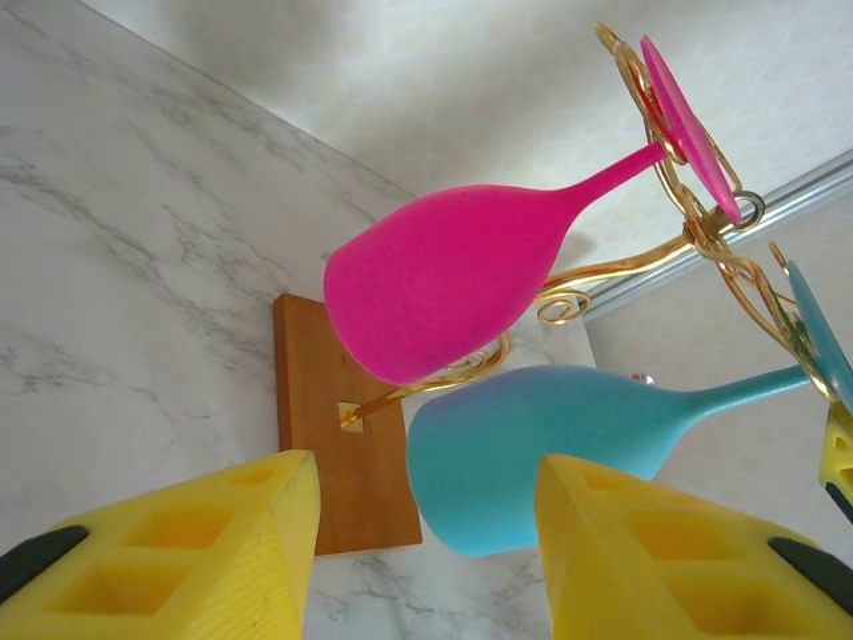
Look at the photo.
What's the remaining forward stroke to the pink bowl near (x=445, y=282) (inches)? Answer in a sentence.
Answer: The along-axis distance from the fingertips to the pink bowl near (x=445, y=282) works out to 5.3 inches.
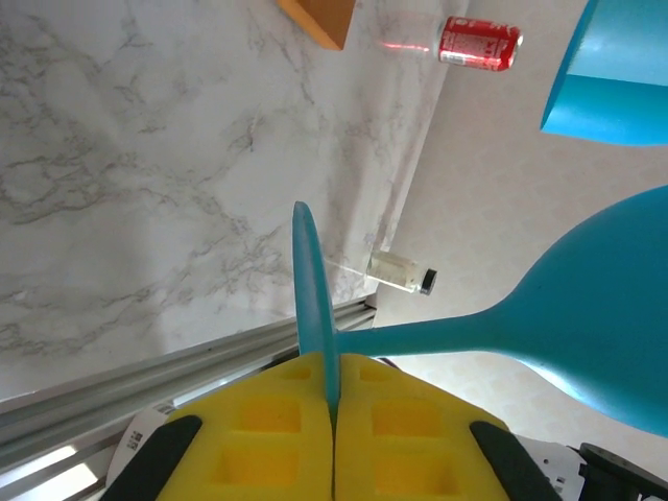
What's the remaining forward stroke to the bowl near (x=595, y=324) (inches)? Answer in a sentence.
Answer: The along-axis distance from the fingertips to the bowl near (x=595, y=324) works out to 0.8 inches.
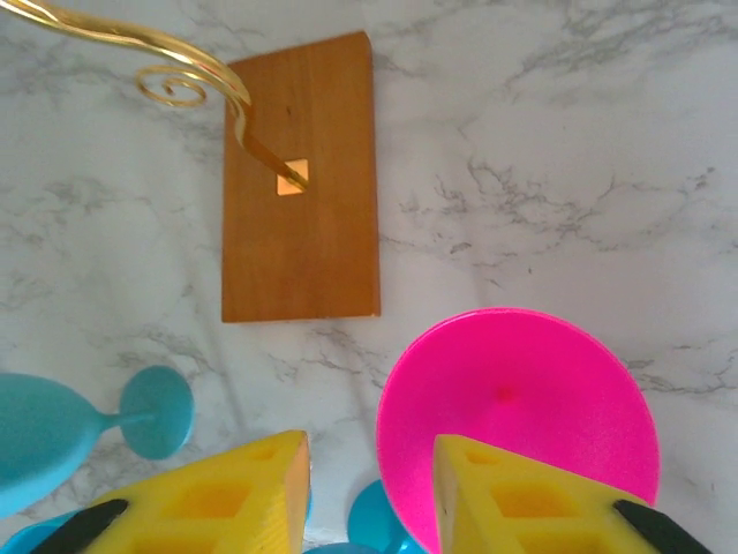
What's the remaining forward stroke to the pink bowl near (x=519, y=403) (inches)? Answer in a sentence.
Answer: The along-axis distance from the fingertips to the pink bowl near (x=519, y=403) works out to 1.8 inches.
